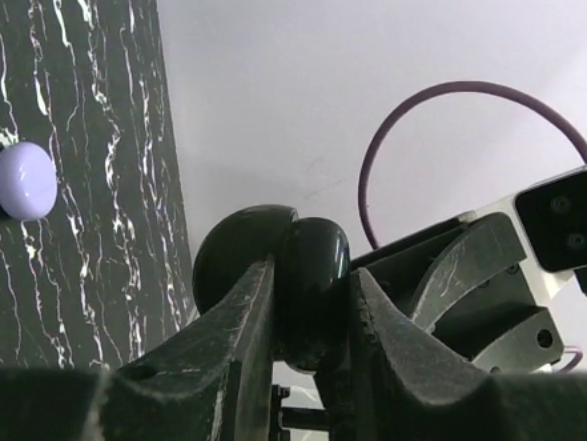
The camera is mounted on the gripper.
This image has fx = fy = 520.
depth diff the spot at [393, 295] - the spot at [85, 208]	-22.4 centimetres
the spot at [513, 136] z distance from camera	74.2 centimetres
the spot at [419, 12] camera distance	70.4 centimetres
